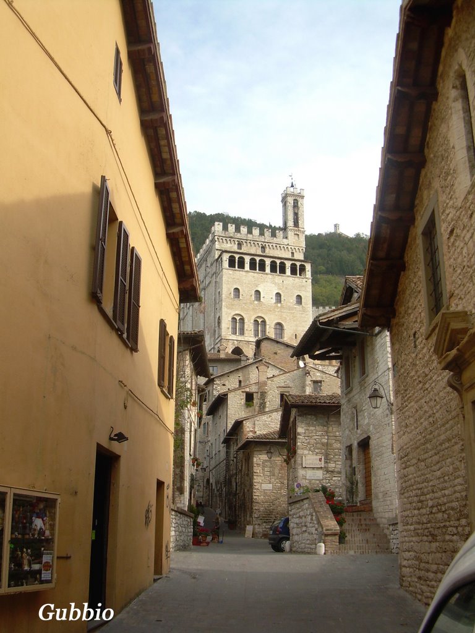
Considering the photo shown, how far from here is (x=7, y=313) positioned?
16.7ft

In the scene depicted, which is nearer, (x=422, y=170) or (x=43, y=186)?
(x=43, y=186)

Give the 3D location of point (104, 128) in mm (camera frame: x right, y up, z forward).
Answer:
(-1543, 2191, 7980)

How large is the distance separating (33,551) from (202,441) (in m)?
54.5

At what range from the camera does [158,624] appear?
27.2ft

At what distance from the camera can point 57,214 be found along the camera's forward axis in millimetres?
6234

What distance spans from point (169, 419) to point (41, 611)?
8.88m

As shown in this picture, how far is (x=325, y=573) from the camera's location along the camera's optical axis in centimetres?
1415

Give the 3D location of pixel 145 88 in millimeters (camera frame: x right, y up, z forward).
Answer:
(-1410, 3476, 10461)

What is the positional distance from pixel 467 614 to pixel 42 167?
494 centimetres

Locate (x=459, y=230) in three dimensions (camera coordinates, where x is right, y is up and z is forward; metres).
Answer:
(2.57, 1.00, 7.93)

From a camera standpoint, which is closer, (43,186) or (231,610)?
(43,186)

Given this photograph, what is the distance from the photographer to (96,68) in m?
7.78

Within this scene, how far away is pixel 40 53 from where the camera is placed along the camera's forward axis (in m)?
6.04

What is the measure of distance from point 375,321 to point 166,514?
5.66m

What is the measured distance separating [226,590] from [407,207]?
22.8ft

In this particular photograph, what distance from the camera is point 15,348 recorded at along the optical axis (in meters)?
5.21

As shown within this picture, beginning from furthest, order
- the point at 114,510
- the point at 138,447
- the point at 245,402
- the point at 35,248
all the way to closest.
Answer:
the point at 245,402 → the point at 138,447 → the point at 114,510 → the point at 35,248

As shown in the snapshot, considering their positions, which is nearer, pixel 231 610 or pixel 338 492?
pixel 231 610

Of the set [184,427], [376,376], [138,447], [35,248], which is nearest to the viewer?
[35,248]

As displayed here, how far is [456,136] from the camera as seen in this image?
26.5ft

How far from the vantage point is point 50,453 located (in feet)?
19.4

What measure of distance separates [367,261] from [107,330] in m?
5.01
